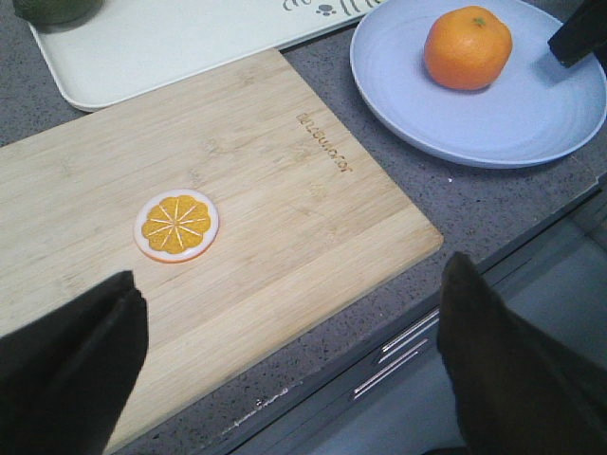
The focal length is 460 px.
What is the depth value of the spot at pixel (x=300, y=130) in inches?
14.9 in
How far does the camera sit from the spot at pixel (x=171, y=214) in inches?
12.9 in
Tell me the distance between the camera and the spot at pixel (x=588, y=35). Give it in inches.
15.3 in
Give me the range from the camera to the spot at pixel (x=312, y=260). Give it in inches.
12.5 in
